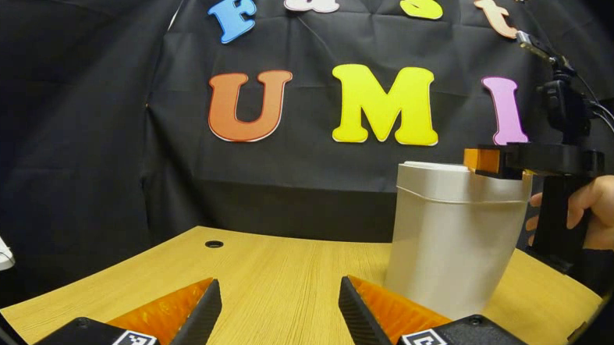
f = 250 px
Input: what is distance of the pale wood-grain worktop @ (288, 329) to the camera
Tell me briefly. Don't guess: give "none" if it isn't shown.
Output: 0.284 m from the camera.
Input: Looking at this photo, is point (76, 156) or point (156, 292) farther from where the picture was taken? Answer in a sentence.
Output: Point (76, 156) sits farther back.
